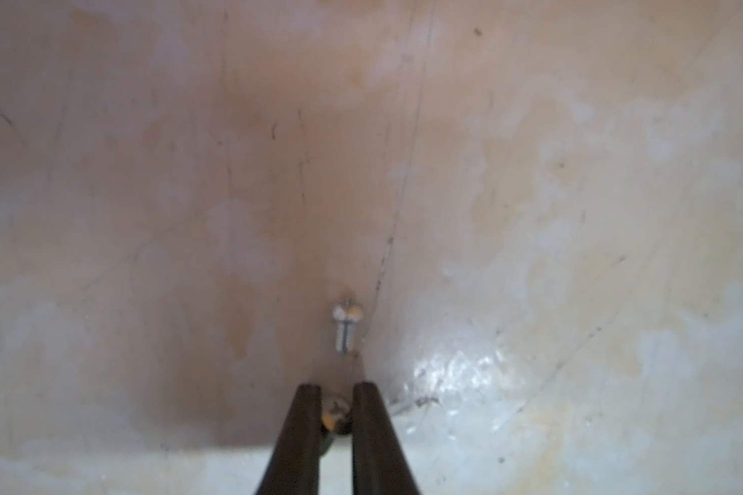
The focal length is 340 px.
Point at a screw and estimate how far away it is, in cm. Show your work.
Position in the image: (346, 314)
Endpoints: (347, 299), (347, 353)
Size in pixels = 353 - 299 = 54 px
Actual size: about 1.5 cm
Depth = focal length * actual size / size in pixels = 340 * 1.5 / 54 = 9.4 cm
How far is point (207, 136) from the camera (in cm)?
8.7
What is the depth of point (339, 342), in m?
0.097
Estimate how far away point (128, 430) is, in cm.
9.7
